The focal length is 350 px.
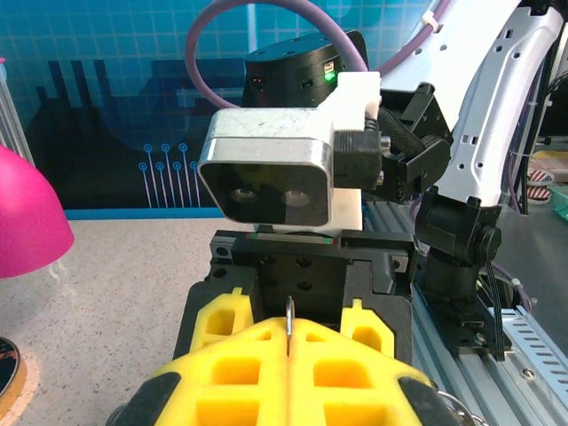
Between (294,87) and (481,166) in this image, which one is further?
(481,166)

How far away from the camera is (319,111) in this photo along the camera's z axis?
0.352 ft

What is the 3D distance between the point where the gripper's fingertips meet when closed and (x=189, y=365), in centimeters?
3.2

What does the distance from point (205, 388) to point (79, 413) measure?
36.0cm

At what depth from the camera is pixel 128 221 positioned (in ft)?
2.270

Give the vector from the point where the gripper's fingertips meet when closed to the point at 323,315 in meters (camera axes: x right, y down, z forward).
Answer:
(0.018, 0.015, 0.072)

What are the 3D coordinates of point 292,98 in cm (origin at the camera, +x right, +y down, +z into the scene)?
(0.4, -5.8, 17.7)

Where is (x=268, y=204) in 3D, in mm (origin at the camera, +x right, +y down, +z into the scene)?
(-6, -3, 125)

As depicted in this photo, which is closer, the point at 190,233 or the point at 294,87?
the point at 294,87

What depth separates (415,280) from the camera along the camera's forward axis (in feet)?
1.538

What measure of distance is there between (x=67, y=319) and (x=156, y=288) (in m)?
0.114

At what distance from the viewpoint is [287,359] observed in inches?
2.78

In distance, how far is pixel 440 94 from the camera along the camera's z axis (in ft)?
0.817

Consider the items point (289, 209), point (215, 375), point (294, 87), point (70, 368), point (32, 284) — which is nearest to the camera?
point (215, 375)

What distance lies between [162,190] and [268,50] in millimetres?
606

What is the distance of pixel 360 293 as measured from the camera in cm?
13.0

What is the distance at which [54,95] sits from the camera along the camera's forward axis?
0.665 meters

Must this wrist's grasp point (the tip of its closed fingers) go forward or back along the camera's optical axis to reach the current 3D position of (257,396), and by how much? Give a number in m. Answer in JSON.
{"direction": "back", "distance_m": 0.034}

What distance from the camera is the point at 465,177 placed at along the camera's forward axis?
371mm

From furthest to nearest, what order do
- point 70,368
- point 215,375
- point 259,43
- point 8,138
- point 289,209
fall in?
point 8,138
point 259,43
point 70,368
point 289,209
point 215,375

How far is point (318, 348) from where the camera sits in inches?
2.94

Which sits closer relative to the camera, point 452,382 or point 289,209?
point 289,209

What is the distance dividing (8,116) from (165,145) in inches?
11.83

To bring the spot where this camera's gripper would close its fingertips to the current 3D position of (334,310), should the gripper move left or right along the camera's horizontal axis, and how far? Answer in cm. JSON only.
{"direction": "right", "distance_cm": 2.2}

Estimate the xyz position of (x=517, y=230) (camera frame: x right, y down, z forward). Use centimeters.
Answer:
(42.7, 3.2, 62.4)

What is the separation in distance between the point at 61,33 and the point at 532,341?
0.862 metres

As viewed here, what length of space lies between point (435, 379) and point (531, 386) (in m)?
0.090
